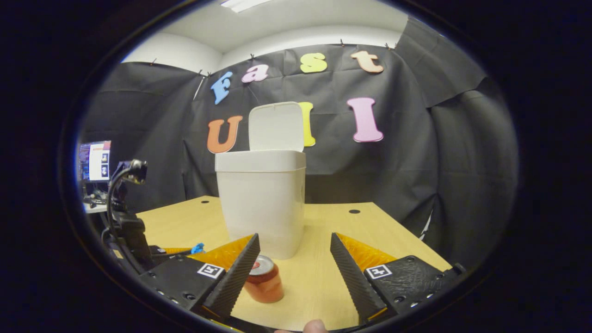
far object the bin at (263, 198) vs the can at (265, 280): the bin
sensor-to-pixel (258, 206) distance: 31 cm
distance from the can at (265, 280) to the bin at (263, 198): 19 cm
